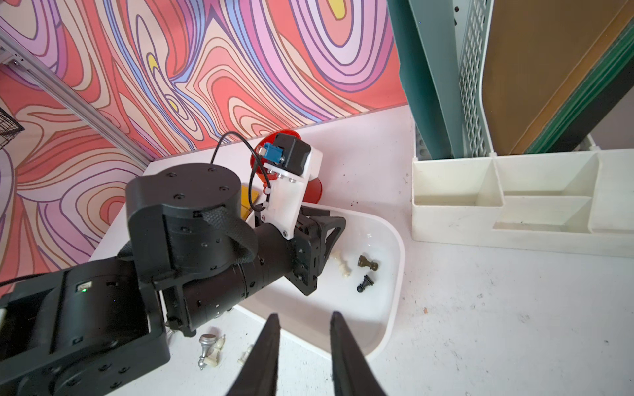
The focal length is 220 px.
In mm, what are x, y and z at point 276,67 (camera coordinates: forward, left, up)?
(497, 66, 271)

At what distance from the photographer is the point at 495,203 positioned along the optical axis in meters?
0.245

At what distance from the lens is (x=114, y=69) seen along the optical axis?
55.9cm

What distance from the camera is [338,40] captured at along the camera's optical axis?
436 mm

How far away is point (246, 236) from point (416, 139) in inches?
10.55

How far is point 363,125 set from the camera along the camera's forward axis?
0.500 metres

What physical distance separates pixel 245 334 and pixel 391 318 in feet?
0.748

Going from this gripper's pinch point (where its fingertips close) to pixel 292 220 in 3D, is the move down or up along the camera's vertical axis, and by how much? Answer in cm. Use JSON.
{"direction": "up", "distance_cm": 2.9}

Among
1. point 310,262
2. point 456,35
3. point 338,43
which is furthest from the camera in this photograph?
point 338,43

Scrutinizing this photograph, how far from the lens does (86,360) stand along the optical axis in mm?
133

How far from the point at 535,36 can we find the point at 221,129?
0.659 m

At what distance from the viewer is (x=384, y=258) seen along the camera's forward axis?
1.070 feet

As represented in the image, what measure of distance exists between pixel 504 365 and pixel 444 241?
0.131 meters

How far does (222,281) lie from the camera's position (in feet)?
0.615

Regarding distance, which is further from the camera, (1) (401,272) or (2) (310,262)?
(1) (401,272)

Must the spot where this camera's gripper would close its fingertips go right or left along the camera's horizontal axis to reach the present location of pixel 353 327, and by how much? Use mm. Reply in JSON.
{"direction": "right", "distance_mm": 62}

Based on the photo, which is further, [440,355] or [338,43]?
[338,43]

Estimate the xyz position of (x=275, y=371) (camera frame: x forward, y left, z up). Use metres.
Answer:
(0.082, 0.011, -0.060)

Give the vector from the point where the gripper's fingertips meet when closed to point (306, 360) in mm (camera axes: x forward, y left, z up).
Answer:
(200, 0, -153)

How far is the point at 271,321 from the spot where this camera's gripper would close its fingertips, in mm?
17

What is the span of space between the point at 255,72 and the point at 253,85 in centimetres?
3.2

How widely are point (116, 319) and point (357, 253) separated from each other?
0.938 feet

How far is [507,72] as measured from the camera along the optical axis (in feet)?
0.915

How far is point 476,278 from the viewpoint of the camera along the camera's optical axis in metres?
0.276

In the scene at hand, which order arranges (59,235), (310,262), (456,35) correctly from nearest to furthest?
1. (310,262)
2. (456,35)
3. (59,235)

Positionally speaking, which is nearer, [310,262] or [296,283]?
[310,262]

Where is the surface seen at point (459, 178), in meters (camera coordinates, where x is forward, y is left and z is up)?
(0.291, -0.203, 0.023)
